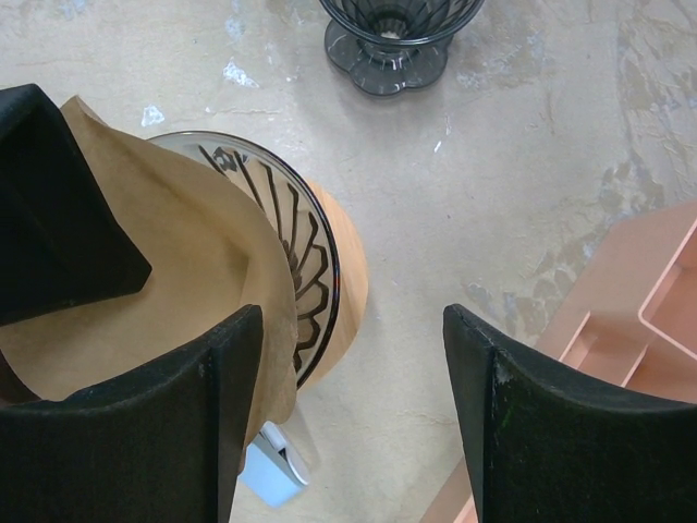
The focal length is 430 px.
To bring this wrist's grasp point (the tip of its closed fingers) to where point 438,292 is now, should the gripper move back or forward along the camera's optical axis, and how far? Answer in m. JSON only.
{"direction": "forward", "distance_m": 0.162}

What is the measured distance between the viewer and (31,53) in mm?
319

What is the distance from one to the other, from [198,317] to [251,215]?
0.051 meters

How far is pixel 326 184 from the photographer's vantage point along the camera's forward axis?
0.316 metres

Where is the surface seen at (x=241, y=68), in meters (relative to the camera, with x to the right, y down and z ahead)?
(-0.087, -0.150, 0.321)

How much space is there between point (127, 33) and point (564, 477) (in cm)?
39.0

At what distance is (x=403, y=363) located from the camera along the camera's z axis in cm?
30.8

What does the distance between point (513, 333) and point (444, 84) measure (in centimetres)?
19.4

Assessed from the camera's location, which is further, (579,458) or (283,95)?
(283,95)

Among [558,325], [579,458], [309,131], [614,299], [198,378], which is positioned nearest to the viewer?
[579,458]

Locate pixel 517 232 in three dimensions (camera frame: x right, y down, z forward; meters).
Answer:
(0.120, -0.026, 0.316)

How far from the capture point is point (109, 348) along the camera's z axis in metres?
0.156

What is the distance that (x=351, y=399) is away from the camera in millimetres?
305

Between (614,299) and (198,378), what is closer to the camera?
(198,378)

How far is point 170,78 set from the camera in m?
0.320

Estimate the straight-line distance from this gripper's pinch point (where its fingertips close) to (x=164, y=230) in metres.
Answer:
0.073

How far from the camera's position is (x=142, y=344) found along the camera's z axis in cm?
15.9

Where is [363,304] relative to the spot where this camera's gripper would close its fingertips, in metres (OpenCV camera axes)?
(0.005, 0.003, 0.067)

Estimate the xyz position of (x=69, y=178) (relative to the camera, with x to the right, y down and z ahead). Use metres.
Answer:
(-0.086, -0.027, 0.127)

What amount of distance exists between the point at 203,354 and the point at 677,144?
0.379 metres

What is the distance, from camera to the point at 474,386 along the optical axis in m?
0.112

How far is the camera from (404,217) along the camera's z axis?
0.315m

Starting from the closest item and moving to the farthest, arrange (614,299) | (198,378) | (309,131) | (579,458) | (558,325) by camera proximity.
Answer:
1. (579,458)
2. (198,378)
3. (614,299)
4. (558,325)
5. (309,131)

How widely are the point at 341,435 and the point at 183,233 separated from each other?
207 mm

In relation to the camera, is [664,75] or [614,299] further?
[664,75]

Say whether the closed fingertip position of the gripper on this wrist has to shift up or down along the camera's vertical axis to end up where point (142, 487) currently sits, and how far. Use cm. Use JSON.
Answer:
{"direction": "down", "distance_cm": 2.0}

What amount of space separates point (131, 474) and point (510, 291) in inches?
11.40
